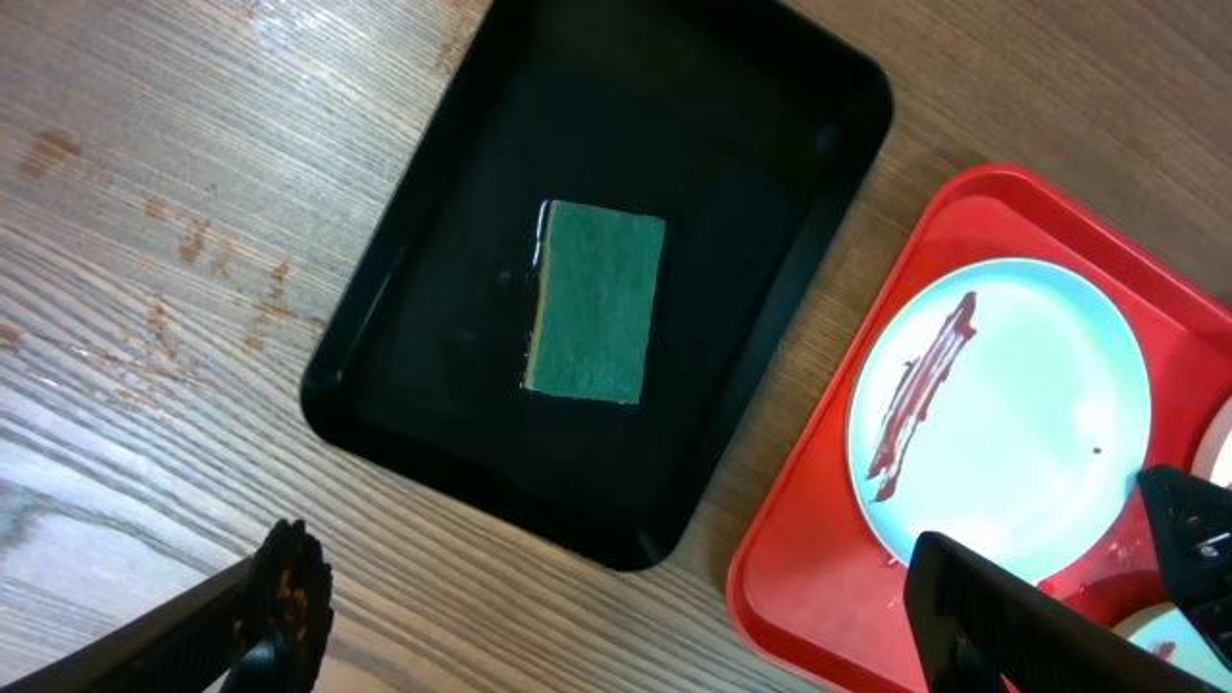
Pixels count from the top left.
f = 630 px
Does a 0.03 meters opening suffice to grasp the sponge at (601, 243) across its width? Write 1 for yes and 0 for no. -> 0
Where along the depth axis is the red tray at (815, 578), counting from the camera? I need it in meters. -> Roughly 0.351 meters.
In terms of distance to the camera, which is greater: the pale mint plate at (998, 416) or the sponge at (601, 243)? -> My answer is the pale mint plate.
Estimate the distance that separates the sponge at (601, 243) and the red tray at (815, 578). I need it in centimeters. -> I'd say 22.3 centimeters.
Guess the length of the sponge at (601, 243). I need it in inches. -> That's around 3.4 inches.
